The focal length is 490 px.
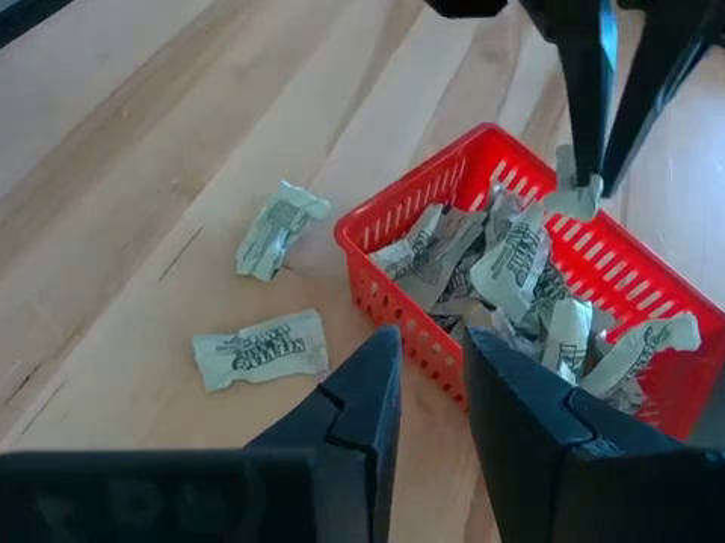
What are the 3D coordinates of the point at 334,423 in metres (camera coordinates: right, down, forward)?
(-0.004, 0.020, 0.064)

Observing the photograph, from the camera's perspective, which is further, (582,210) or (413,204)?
(413,204)

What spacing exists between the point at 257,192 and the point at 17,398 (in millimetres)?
135

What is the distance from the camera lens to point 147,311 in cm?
21.8

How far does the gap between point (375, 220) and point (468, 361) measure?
115 millimetres

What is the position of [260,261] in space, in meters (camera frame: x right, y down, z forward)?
(-0.047, -0.005, 0.234)

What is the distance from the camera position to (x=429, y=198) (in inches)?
9.32

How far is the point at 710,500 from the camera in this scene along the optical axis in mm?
37

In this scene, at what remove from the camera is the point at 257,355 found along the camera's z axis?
211 mm

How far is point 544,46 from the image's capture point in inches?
15.16

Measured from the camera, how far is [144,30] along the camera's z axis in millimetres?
305

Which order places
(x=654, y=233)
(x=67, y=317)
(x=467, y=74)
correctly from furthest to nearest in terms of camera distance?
(x=467, y=74)
(x=654, y=233)
(x=67, y=317)

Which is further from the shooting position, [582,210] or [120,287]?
[120,287]

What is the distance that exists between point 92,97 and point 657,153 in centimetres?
36.8

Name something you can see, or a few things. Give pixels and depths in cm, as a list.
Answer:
- bin [419, 314]: 18.1 cm

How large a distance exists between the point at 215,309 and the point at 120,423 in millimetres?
58

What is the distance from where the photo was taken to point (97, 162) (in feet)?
0.827

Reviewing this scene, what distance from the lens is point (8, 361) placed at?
0.651ft
